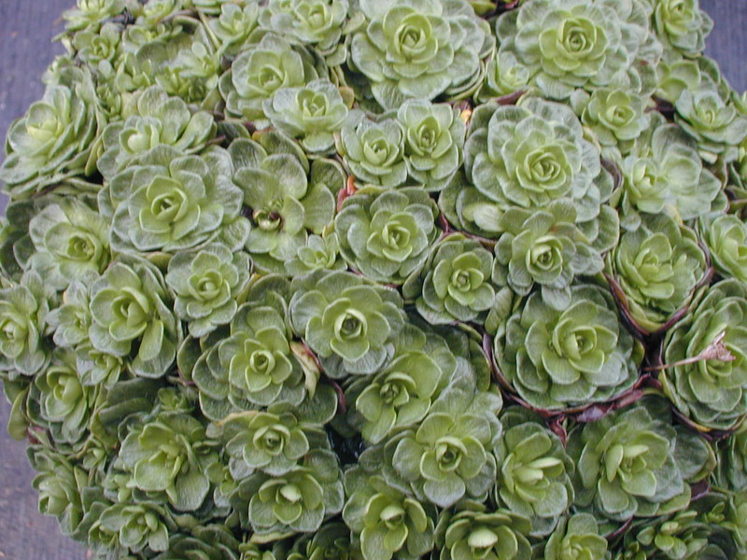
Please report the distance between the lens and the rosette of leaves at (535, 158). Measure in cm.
Roughly 28.1 cm.
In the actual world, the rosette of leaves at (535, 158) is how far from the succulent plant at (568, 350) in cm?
Roughly 5.2 cm.
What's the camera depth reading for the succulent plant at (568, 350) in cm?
Roughly 27.5 cm.
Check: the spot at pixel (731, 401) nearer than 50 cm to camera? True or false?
True.
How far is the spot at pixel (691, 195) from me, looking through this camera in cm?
Roughly 30.6 cm.
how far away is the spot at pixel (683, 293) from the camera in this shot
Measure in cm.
Roughly 28.6 cm.
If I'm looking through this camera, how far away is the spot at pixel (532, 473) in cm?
Roughly 27.1 cm.
